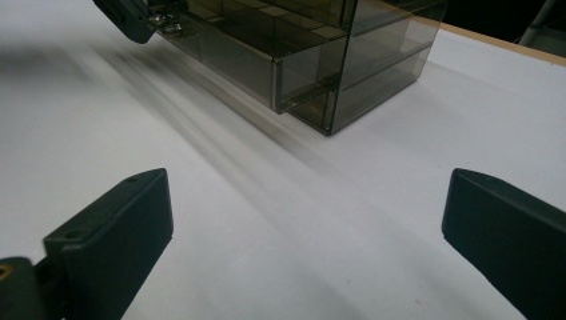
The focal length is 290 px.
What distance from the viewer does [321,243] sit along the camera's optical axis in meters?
0.14

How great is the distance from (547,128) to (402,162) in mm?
135

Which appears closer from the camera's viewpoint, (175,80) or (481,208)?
(481,208)

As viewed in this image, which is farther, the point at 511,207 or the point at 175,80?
the point at 175,80

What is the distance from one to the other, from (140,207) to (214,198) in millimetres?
91

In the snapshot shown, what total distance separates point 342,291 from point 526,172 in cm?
15.4

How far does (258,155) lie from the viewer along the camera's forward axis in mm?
187

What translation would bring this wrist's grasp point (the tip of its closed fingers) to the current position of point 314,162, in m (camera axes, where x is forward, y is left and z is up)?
(0.072, -0.011, 0.005)

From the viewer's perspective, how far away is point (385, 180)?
17.6cm

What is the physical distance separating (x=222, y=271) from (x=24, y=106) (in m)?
0.21

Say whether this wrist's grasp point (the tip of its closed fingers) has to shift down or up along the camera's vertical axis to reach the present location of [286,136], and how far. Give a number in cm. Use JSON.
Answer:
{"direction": "up", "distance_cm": 2.3}

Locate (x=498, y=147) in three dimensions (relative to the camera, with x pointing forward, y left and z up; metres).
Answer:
(0.204, -0.153, 0.009)

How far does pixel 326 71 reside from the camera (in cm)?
17.0

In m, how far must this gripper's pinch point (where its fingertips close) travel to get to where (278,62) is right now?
0.06

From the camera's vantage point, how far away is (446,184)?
6.92 inches

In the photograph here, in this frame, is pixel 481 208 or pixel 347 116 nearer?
pixel 481 208

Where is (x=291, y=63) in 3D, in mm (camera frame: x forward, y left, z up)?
(142, -5, 47)

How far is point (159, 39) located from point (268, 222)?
0.26m

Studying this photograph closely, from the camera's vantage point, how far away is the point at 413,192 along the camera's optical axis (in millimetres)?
170

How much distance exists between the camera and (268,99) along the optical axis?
0.493 feet

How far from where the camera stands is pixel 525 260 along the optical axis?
0.07 meters

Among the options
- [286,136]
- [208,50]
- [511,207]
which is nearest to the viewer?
[511,207]

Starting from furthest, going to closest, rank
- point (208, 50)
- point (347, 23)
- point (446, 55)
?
point (446, 55) → point (208, 50) → point (347, 23)

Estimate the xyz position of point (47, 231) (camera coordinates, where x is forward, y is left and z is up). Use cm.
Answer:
(14.0, 11.5, -3.5)

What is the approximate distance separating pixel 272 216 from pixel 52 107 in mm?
191

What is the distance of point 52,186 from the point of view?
0.529ft

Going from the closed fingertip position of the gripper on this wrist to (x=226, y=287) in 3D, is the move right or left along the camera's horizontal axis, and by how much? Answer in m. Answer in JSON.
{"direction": "left", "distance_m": 0.033}
